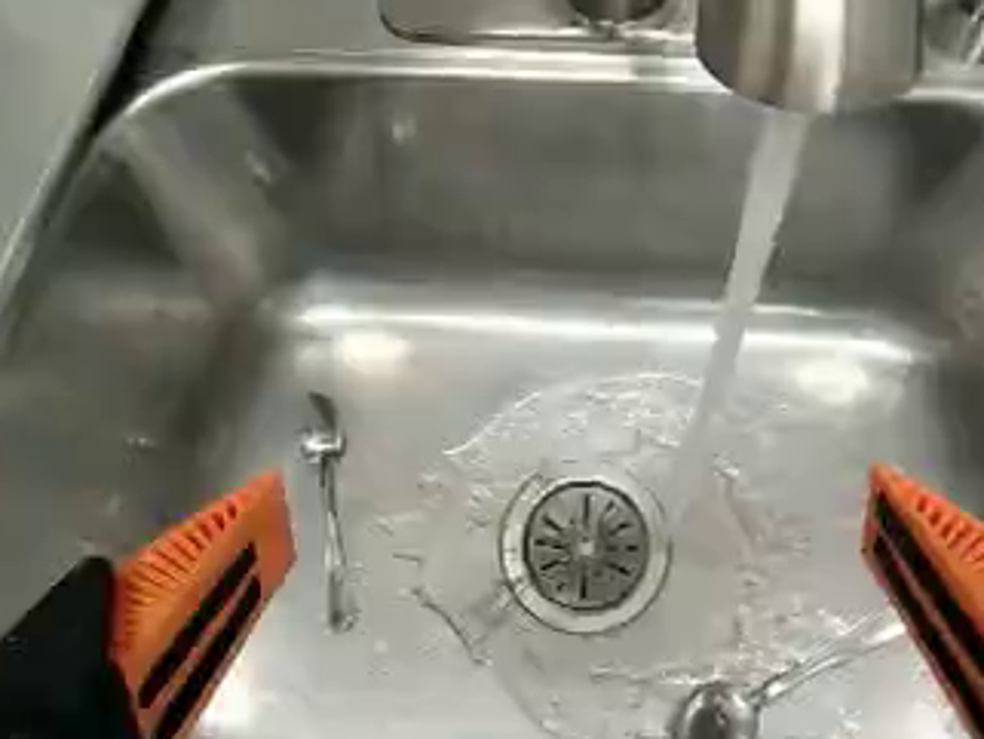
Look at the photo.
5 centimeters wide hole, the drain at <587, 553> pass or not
no
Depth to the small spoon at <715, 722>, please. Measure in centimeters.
44.5
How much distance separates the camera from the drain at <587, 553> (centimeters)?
49.7
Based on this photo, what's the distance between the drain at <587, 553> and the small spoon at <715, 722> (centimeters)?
12.8
